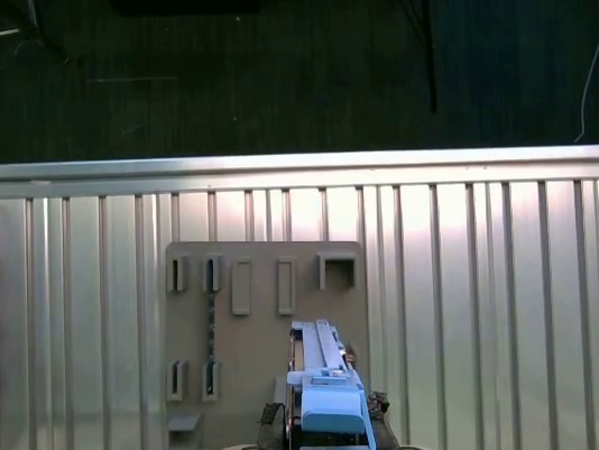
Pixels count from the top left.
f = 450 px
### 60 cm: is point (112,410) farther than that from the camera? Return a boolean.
False

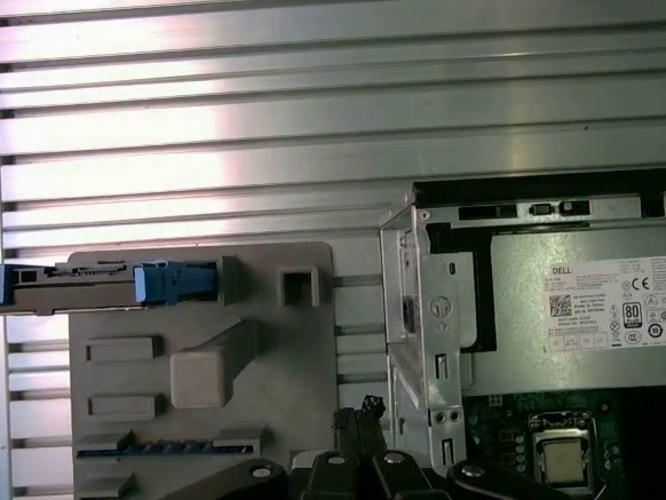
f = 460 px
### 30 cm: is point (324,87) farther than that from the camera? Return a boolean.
True

